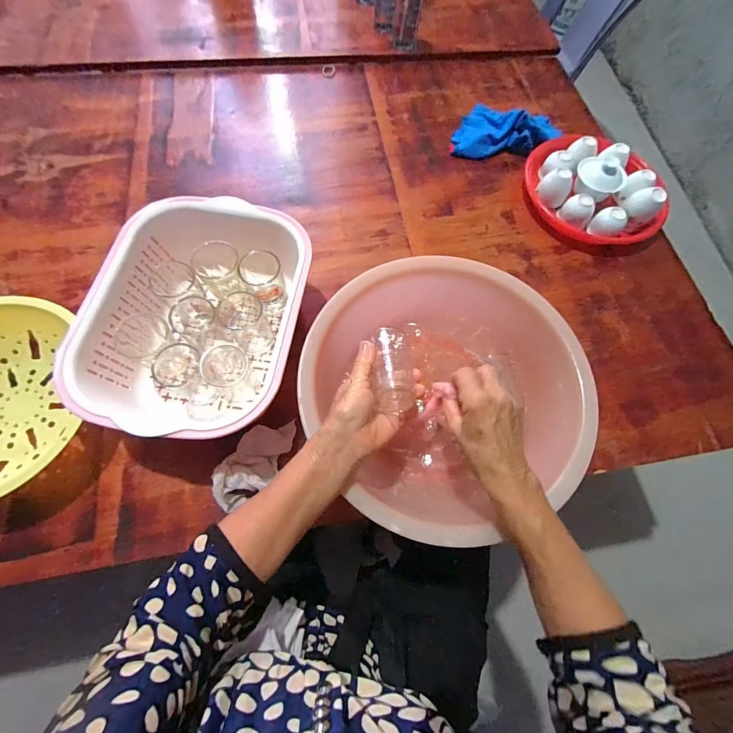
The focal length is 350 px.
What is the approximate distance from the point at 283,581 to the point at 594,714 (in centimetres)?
36.5

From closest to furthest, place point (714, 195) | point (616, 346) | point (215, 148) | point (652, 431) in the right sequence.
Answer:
1. point (652, 431)
2. point (616, 346)
3. point (215, 148)
4. point (714, 195)

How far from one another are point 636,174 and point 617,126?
1432 mm

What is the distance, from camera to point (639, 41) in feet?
4.744

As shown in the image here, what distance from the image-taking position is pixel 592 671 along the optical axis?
9.76 inches

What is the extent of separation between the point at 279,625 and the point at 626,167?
34.30 inches

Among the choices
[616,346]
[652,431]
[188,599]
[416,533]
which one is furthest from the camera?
[616,346]

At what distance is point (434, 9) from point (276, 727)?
1255 millimetres

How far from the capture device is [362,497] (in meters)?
0.346

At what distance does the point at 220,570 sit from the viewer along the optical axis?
0.279 metres

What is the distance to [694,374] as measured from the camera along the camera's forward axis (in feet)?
1.700

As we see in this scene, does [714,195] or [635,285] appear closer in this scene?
[635,285]

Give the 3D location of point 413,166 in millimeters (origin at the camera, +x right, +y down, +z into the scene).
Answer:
(88, -379, 657)

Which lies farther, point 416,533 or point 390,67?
point 390,67

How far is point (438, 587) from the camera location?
1.673ft

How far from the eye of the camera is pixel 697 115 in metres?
1.298

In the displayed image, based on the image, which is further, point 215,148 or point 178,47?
point 178,47

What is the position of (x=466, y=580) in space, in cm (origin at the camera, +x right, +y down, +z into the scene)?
(14.6, 31.3, 50.8)

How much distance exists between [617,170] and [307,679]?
32.00 inches

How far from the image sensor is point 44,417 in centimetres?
45.3

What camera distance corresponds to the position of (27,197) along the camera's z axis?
594 mm

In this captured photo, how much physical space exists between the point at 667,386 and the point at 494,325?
0.278 metres

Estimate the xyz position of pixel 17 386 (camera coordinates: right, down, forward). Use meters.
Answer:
(-0.472, 0.027, 0.469)
